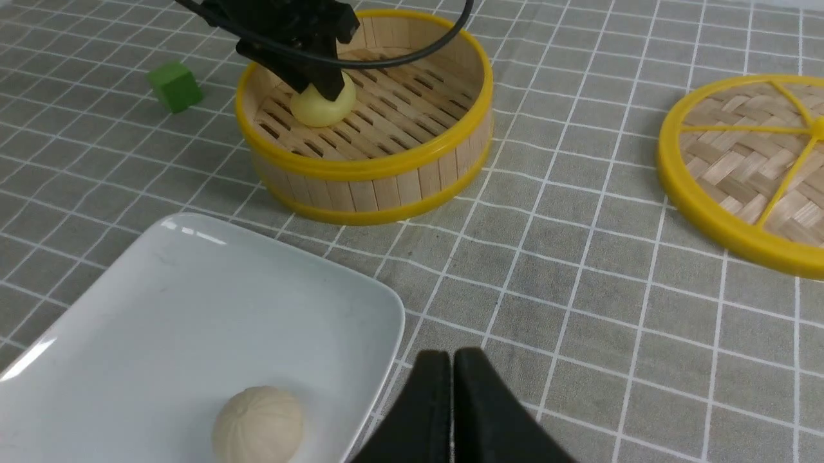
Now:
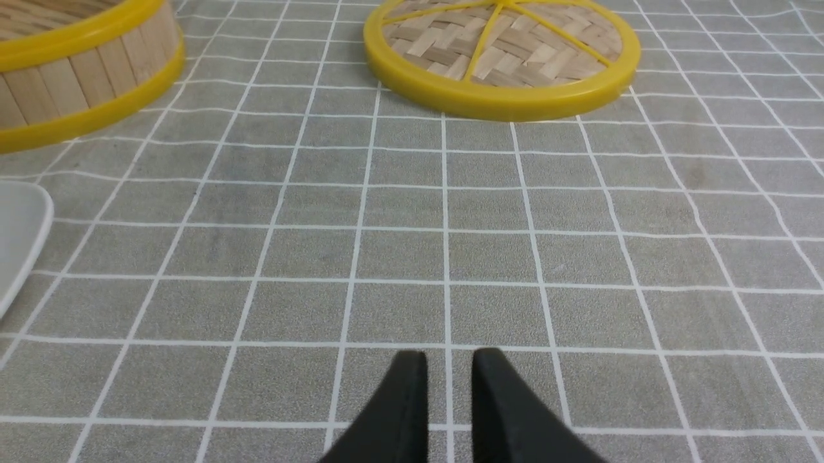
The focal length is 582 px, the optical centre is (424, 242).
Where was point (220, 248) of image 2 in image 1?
[514, 368]
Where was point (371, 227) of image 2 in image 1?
[641, 380]
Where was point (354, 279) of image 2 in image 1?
[621, 434]
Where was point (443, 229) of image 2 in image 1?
[707, 399]
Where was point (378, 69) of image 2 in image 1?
[668, 186]
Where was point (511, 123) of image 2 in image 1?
[797, 279]
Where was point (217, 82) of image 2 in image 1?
[517, 174]
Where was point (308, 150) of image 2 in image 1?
[591, 273]
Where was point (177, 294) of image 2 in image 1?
hidden
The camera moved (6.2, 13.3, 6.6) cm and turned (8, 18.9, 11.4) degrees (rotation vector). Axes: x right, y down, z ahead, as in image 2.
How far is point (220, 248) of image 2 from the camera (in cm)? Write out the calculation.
In image 1: (514, 368)
Lens distortion: small
Without the rotation = (514, 368) rotated by (-8, -18.9, -11.4) degrees = (354, 454)
Disparity in y = 454 - 248 = 206 px
Pixels from centre = 454 - 242 = 212 px
Depth = (focal length * move down - pixels from centre * move ahead) / disparity = (582 * 13.3 - 212 * 6.6) / 206 = (7740.6 - 1399.2) / 206 = 6341.4 / 206 = 30.8 cm
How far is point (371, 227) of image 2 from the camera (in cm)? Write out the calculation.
In image 1: (641, 380)
Lens distortion: small
Without the rotation = (641, 380) rotated by (-8, -18.9, -11.4) degrees = (474, 430)
Disparity in y = 430 - 227 = 203 px
Pixels from centre = 430 - 242 = 188 px
Depth = (focal length * move down - pixels from centre * move ahead) / disparity = (582 * 13.3 - 188 * 6.6) / 203 = (7740.6 - 1240.8) / 203 = 6499.8 / 203 = 32.0 cm
